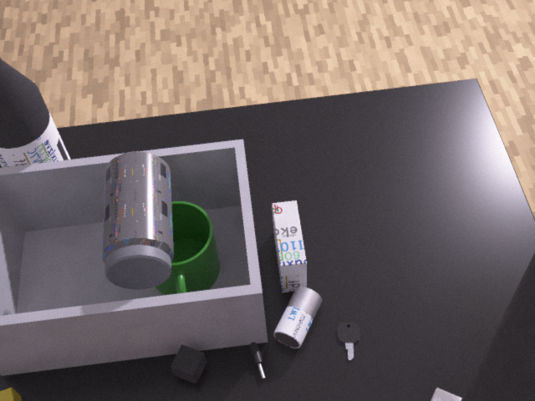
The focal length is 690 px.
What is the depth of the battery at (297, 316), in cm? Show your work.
Real size: about 6.6 cm
Endpoints: (285, 343), (311, 290)
Size in pixels = sqrt((311 - 285)^2 + (343 - 290)^2) = 59 px
Distance from the camera = focal length * real size / size in pixels = 690 * 6.6 / 59 = 77.2 cm
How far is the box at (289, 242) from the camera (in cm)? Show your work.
Real size: about 10.2 cm
Endpoints: (284, 202), (295, 289)
Size in pixels = sqrt((295 - 284)^2 + (289 - 202)^2) = 88 px
Distance from the camera = focal length * real size / size in pixels = 690 * 10.2 / 88 = 80.0 cm
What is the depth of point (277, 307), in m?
0.80
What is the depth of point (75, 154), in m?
0.95
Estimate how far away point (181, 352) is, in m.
0.75
